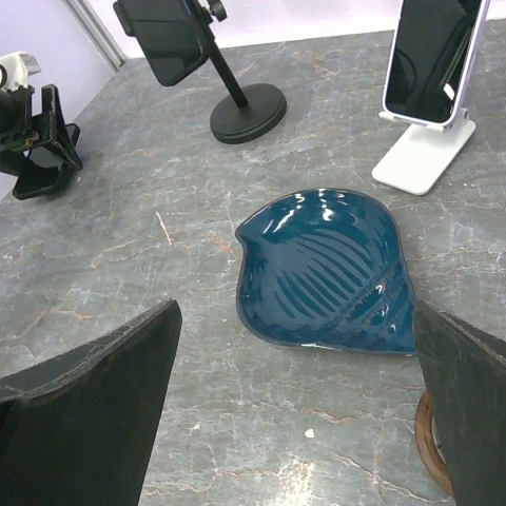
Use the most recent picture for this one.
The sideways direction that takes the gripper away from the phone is left.
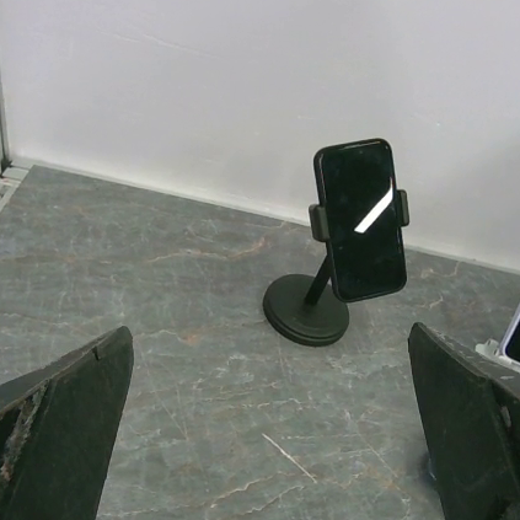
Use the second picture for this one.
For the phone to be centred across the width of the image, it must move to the left.
